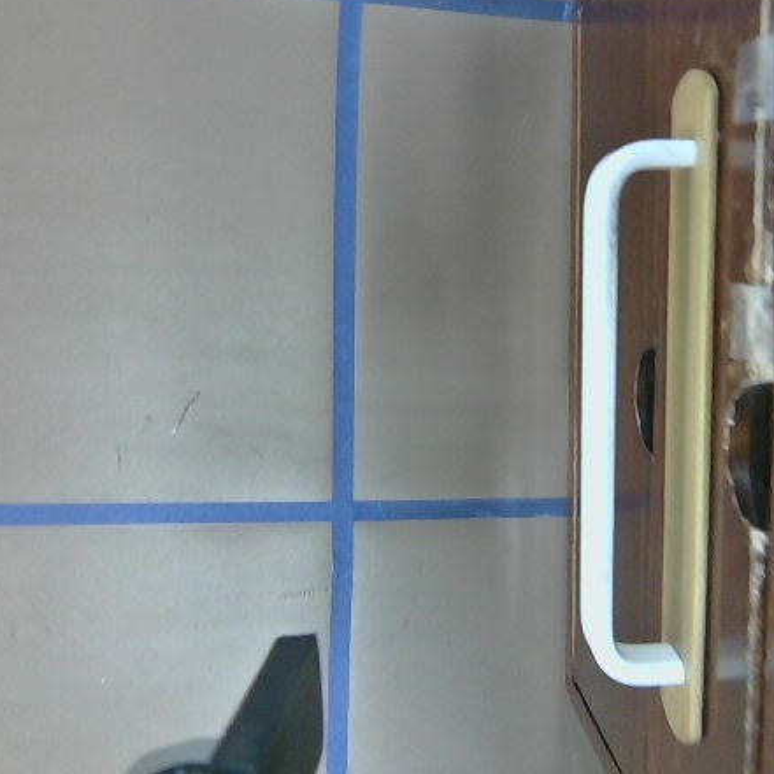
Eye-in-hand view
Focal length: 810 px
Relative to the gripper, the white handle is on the right.
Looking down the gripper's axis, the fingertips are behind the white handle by 3 in.
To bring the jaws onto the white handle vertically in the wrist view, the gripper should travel 2 in down.
